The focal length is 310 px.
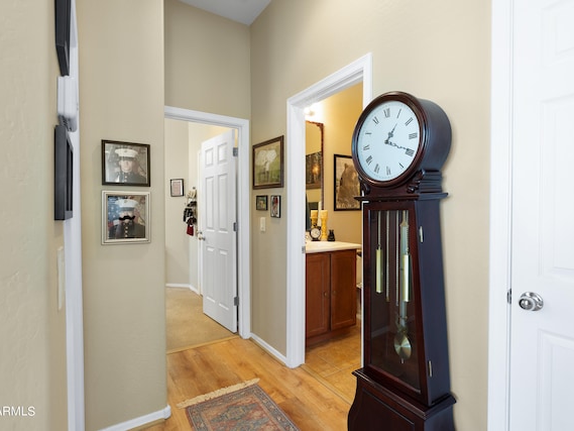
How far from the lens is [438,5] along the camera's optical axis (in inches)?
58.7

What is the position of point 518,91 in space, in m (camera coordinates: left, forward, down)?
(-0.91, 1.22, -0.49)

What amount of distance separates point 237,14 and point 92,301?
2806 mm

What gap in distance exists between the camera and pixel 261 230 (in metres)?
3.05

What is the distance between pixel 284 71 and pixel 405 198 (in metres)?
1.86

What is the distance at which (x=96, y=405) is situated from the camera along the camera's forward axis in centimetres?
189

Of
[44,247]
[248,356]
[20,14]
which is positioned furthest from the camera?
[248,356]

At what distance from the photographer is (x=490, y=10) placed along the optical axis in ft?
4.25

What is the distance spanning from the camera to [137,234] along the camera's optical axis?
203 centimetres

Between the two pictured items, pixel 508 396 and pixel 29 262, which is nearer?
pixel 29 262

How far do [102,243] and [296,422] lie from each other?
66.0 inches

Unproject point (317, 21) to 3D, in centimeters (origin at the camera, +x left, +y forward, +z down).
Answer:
(-23, 232, -145)

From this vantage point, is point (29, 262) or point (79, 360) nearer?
point (29, 262)

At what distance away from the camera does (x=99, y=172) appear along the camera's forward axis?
6.30 feet

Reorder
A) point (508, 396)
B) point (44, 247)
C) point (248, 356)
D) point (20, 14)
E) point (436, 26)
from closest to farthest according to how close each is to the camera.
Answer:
point (20, 14), point (44, 247), point (508, 396), point (436, 26), point (248, 356)

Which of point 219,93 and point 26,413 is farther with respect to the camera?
point 219,93

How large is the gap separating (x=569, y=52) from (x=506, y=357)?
3.83ft

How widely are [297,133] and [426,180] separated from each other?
1459 mm

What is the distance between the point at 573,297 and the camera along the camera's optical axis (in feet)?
3.60

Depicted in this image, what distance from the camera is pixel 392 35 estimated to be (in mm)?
1722

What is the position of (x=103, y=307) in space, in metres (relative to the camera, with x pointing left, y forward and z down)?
(1.14, 1.92, 0.57)

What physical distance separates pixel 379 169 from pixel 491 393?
1.08 meters

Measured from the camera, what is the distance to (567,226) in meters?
1.12
